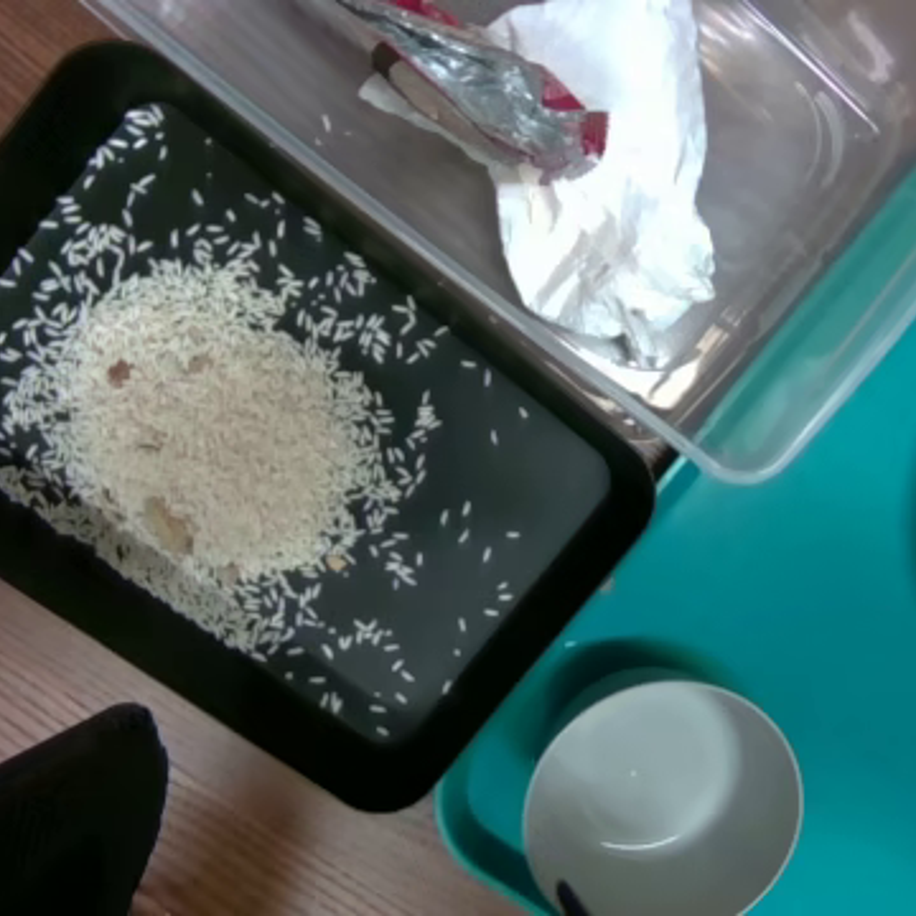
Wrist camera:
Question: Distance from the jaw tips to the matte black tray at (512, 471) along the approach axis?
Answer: ~0.252 meters.

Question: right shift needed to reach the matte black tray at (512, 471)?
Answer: No.

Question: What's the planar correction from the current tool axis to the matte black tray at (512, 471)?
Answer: 0.022 meters left, 0.091 meters down.

